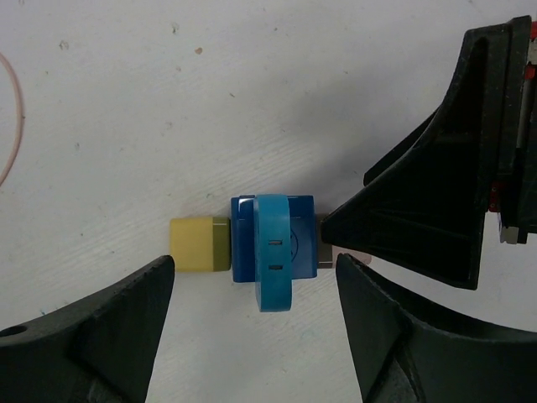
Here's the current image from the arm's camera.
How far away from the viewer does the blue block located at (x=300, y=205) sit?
~229 millimeters
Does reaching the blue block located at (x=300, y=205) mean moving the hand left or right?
Right
